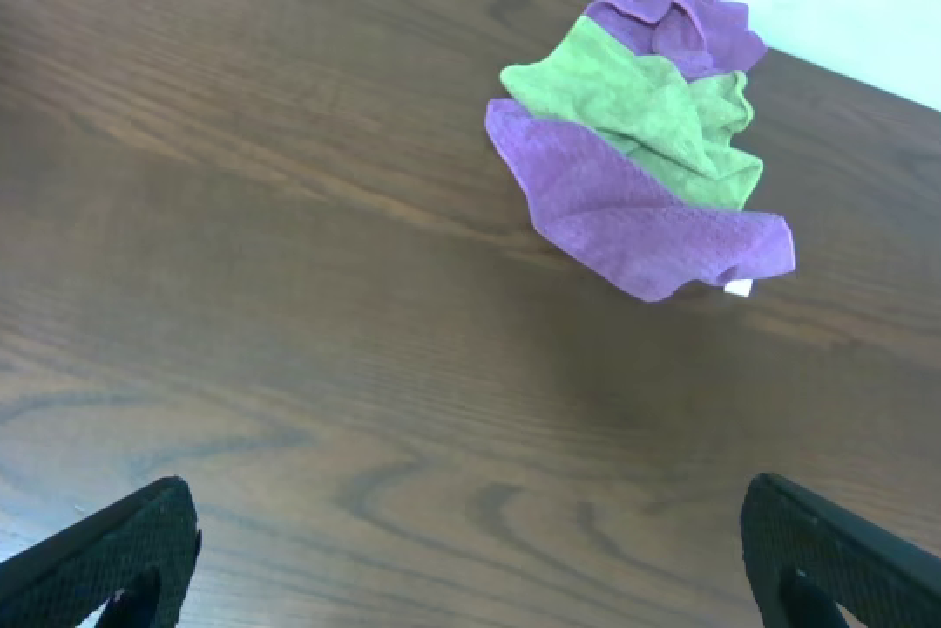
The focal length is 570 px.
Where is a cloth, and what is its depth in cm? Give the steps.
Pixel: (657, 243)
Edges: (601, 272), (646, 174)
Apparent size = sqrt((646 - 601)^2 + (272 - 174)^2) = 108 px
True size ≈ 8.7 cm
Depth = focal length * true size / apparent size = 570 * 8.7 / 108 = 45.9 cm
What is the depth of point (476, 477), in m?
0.411
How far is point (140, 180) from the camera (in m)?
0.423
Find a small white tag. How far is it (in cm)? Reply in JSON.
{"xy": [737, 286], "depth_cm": 51.1}
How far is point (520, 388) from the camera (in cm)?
43.9
